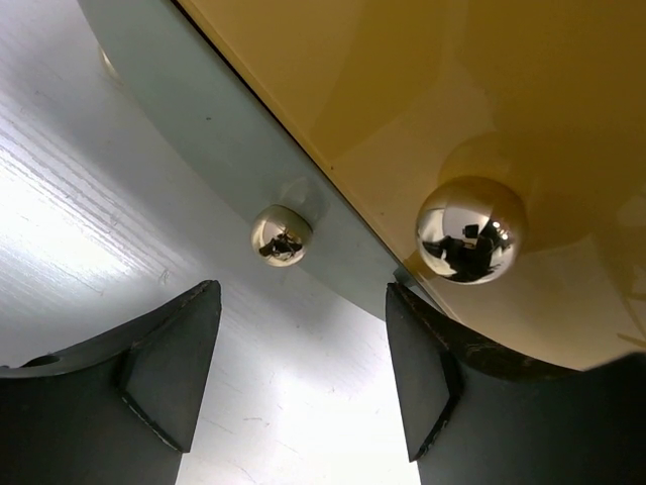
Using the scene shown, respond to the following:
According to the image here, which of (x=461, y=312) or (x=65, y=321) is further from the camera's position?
(x=65, y=321)

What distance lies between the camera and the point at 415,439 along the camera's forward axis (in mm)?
105

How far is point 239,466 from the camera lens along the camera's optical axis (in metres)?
0.203

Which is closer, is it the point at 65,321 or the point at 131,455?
the point at 131,455

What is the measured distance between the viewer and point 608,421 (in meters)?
0.040

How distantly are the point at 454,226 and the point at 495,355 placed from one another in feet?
0.089

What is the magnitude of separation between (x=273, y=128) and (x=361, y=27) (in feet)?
0.139

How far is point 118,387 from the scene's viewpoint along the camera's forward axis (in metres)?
0.076

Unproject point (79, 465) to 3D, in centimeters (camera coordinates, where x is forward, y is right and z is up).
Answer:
(6.7, -4.1, -3.8)

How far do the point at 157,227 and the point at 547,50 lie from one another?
16.0 centimetres

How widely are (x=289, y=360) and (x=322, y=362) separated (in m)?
0.023

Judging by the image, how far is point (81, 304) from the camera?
6.31 inches

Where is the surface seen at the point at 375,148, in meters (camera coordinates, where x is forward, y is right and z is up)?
(0.092, 0.014, 0.023)

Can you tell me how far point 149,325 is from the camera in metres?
0.098

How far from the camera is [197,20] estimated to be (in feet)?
0.297

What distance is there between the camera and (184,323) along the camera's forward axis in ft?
0.365

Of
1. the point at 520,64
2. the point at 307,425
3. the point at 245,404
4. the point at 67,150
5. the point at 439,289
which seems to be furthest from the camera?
the point at 307,425

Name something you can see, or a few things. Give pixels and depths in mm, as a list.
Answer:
- small shiny knob (280, 234): 139 mm
